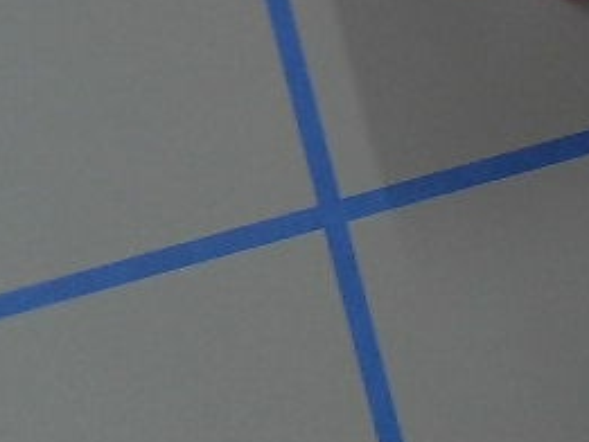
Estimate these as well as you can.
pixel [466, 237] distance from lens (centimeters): 42.8
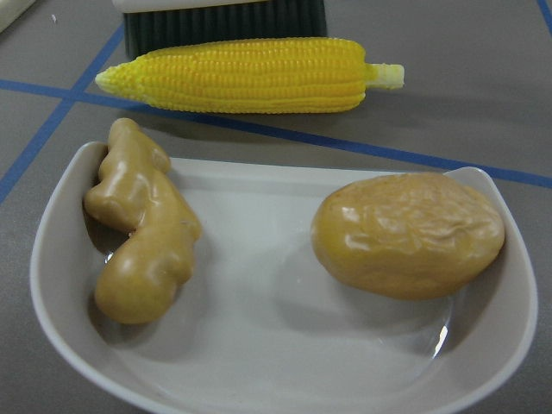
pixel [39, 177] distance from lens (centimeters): 24.9
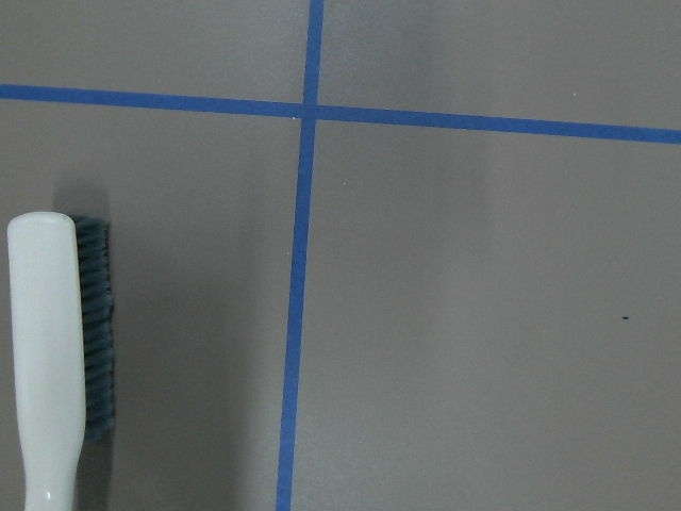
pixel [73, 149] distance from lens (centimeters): 33.5
